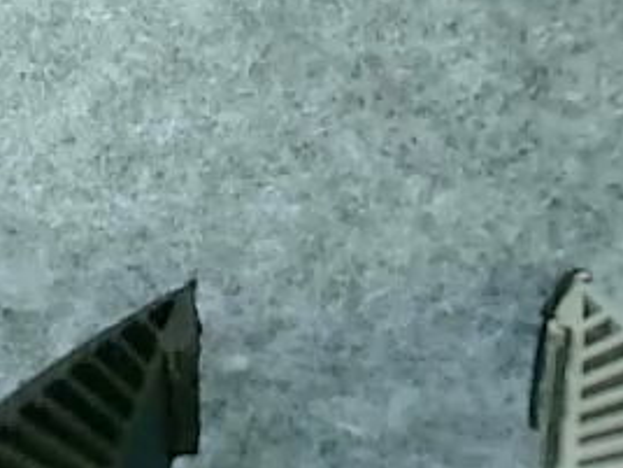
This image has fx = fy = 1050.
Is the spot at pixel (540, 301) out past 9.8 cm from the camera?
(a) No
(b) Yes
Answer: (b)
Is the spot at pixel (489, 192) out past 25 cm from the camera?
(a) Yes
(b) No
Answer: (b)
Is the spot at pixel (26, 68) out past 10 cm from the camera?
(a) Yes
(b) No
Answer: (a)
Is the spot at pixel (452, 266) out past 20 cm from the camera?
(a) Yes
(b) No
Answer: (b)
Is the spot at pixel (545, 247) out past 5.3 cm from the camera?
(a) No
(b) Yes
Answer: (b)
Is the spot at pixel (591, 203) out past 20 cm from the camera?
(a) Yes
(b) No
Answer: (b)
